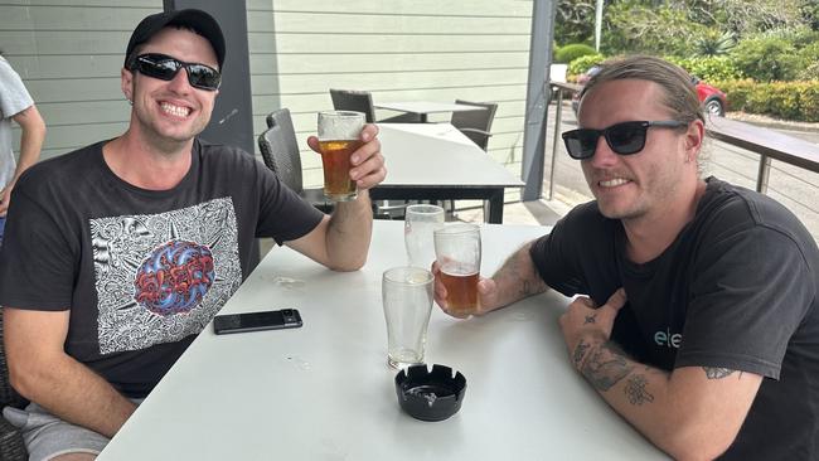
the beer glass near column 406, row 314 real width	0.07 metres
est. length of the beer glass near column 406, row 314	0.15 metres
the black sunglasses near column 614, row 137 actual length	0.18 metres
